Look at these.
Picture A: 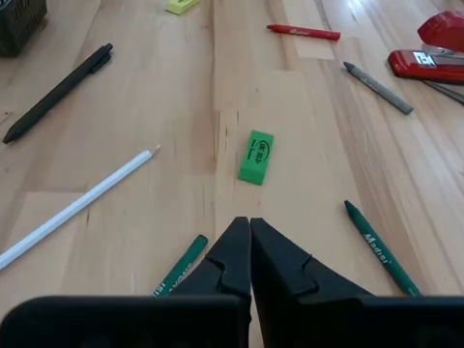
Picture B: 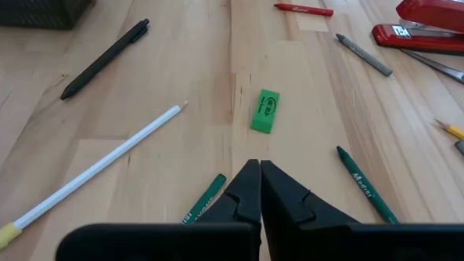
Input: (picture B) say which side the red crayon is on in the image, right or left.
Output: right
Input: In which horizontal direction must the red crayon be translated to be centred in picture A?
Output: left
